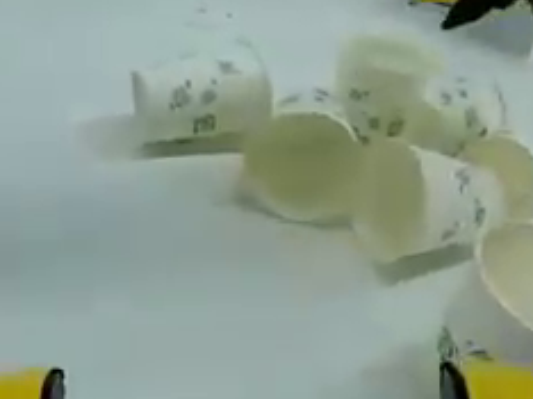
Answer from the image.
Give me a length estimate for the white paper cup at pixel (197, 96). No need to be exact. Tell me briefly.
About 9 cm, I think.
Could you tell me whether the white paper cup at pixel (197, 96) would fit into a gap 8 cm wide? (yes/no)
Yes
